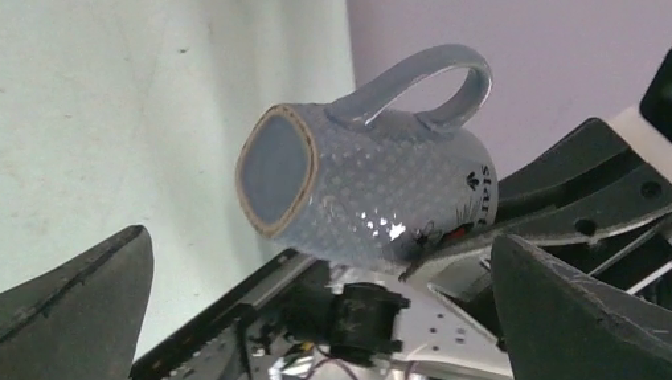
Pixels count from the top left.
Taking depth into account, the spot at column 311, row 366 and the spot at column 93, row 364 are 649 millimeters apart.
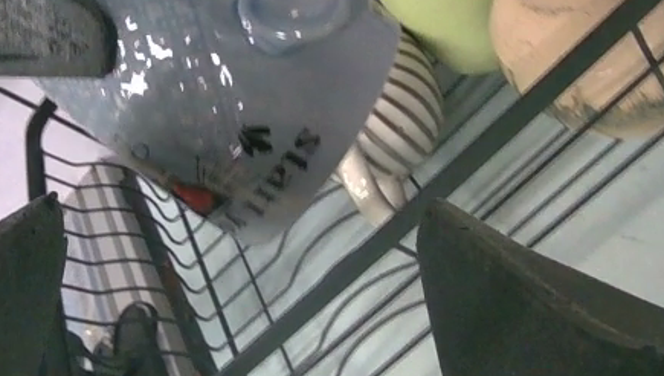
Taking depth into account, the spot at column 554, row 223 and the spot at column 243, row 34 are 288 millimeters apart.
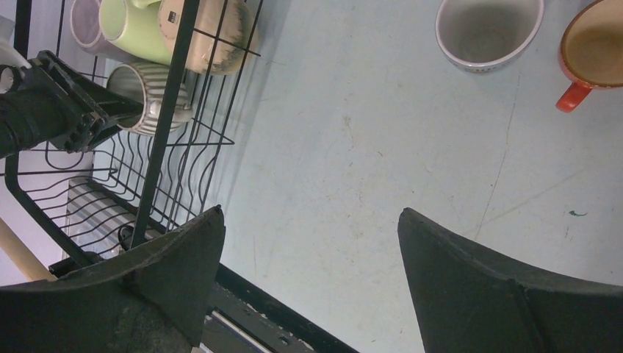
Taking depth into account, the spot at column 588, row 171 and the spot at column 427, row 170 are 135 millimeters apart.
